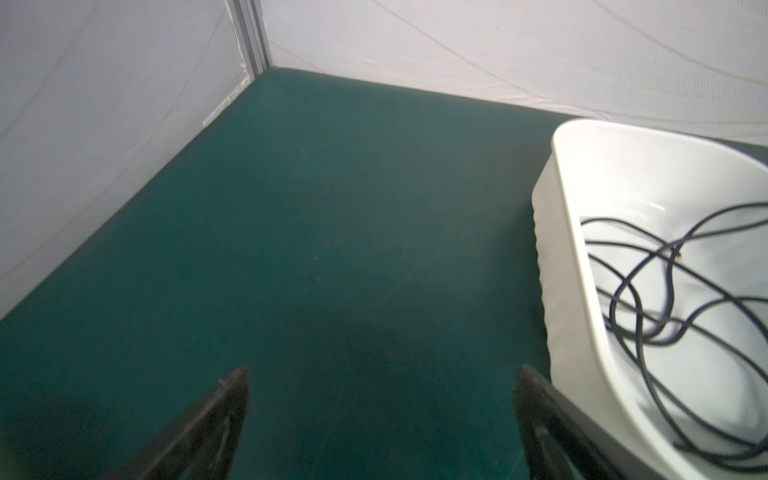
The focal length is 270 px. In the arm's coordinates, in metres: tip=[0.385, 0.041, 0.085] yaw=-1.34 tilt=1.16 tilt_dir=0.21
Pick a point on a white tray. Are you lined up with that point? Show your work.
White tray: at (569, 233)
Where the gripper would land if lowered straight down: (371, 420)
Gap right in the picture ≈ 0.115 m
Gap up in the picture ≈ 0.078 m
Picture right, in the arm's axes = (cos(yaw), sin(yaw)) = (cos(-1.34), sin(-1.34)) = (0.229, -0.973)
Picture up, in the arm's axes = (-sin(yaw), cos(yaw)) = (0.973, 0.229)
Move = gap right * picture right + gap up * picture up = 0.115 * (0.229, -0.973) + 0.078 * (0.973, 0.229) = (0.102, -0.094) m
Target = tip + move = (0.385, 0.041) + (0.102, -0.094) = (0.487, -0.053) m
Length of the move = sqrt(0.102^2 + (-0.094)^2) = 0.139 m
Lined up (within 0.02 m)? 0.139 >= 0.02, so no
